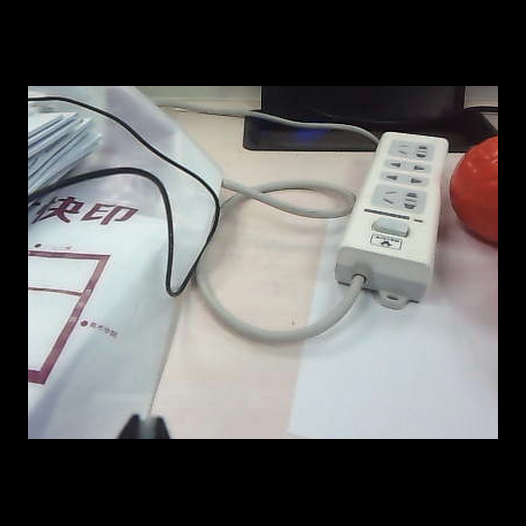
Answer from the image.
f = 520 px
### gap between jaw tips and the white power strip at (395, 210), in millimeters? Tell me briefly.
306 mm in a straight line.

